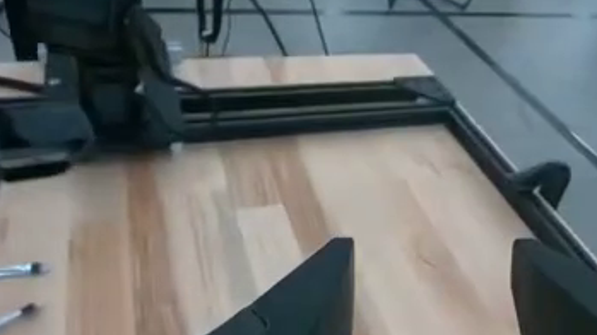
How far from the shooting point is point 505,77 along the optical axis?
2.650m

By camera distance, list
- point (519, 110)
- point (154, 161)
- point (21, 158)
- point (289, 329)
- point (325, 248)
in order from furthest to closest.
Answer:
point (519, 110) > point (154, 161) > point (21, 158) > point (325, 248) > point (289, 329)

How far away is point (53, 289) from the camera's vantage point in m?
0.424

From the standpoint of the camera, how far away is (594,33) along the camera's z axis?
3.277 m

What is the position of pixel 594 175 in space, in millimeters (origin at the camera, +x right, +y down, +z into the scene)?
(1196, 32, 2089)

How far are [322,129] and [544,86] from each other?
2.390m

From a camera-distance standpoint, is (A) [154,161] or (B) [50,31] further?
(A) [154,161]

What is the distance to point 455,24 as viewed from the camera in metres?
3.118

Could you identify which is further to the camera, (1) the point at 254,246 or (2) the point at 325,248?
(1) the point at 254,246

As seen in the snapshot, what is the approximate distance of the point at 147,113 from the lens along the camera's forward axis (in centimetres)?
55.3

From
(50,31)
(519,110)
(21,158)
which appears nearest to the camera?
(21,158)

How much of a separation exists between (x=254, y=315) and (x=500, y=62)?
297.0 cm

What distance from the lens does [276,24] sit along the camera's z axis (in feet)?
9.267

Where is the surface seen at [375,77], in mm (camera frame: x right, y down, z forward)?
(101, -116, 707)

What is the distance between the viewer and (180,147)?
1.864 feet

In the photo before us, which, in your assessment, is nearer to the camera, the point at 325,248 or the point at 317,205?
the point at 325,248

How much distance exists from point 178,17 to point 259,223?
2.399 meters

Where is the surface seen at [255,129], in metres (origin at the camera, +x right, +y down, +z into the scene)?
(-0.042, -0.040, 0.590)

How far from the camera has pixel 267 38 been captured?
2674mm

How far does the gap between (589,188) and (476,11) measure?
1684 millimetres

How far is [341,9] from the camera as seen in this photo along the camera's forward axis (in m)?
3.067

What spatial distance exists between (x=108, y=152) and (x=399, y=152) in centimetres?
29.0

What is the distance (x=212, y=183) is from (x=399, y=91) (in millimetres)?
267
